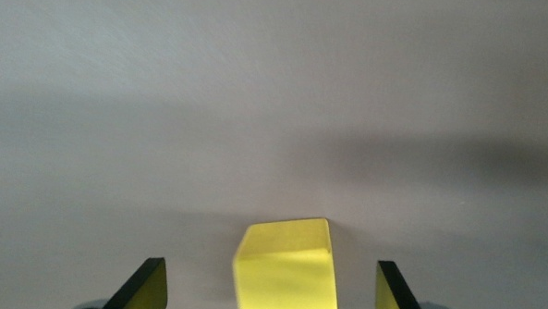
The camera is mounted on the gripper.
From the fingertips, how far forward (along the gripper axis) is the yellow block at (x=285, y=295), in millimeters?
Something like 15 mm.
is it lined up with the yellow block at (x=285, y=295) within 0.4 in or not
nope
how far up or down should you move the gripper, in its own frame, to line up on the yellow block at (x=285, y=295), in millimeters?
It's 22 mm down.
